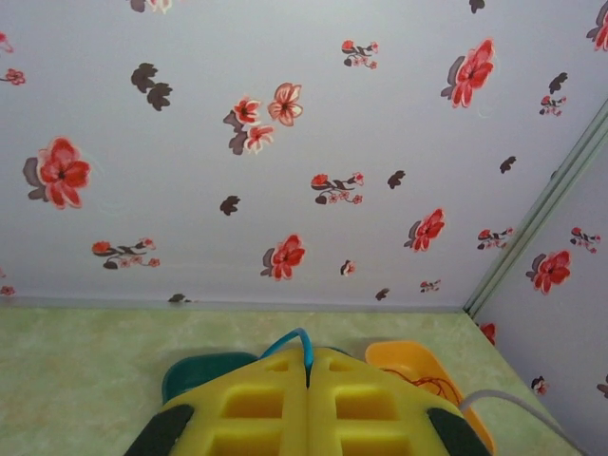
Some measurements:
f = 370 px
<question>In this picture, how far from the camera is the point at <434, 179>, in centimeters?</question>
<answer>77.9 centimeters</answer>
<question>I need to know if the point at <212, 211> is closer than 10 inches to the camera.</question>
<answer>No</answer>
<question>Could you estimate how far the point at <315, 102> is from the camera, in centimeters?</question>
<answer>61.8 centimeters</answer>
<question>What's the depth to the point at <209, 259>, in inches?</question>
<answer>28.7 inches</answer>
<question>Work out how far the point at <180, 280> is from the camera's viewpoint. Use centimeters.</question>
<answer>73.7 centimeters</answer>
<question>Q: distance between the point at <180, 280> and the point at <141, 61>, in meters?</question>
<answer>0.403 meters</answer>
